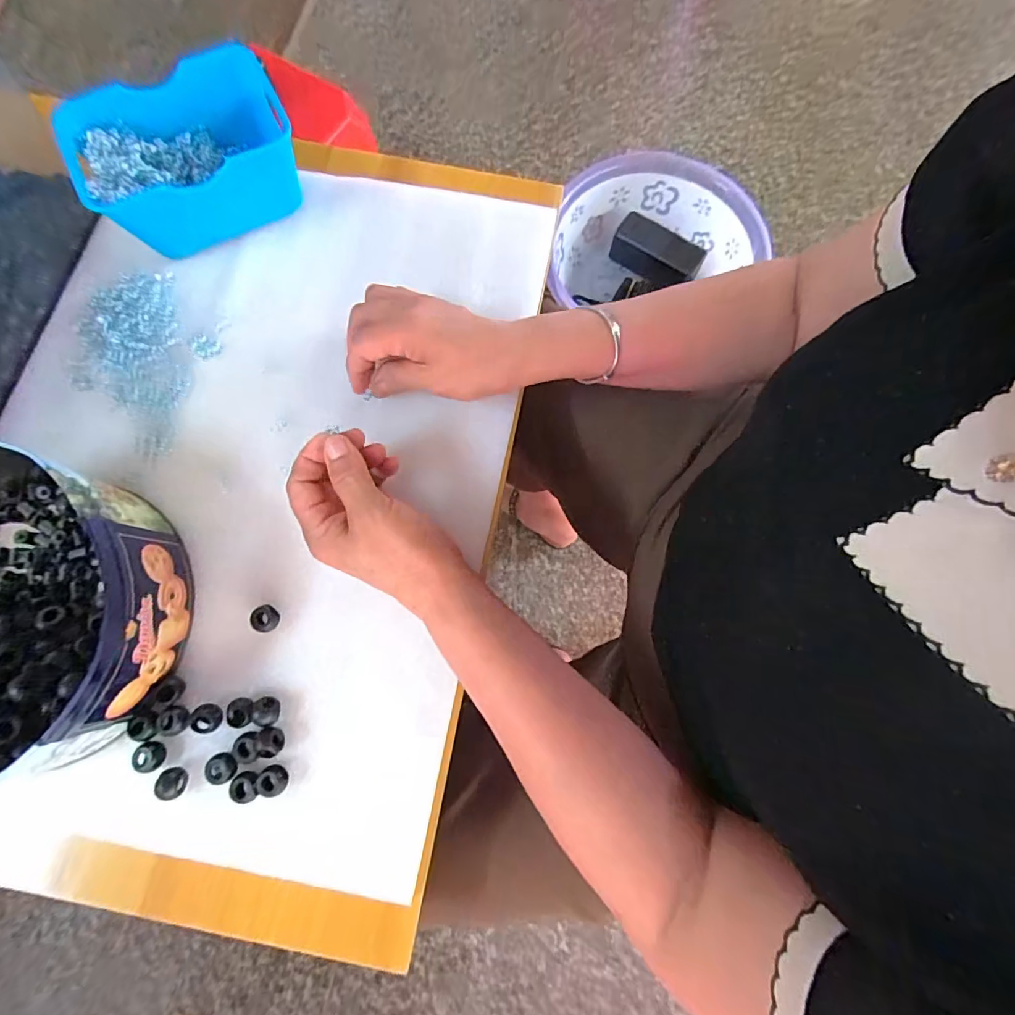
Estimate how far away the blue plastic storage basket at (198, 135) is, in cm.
37.1
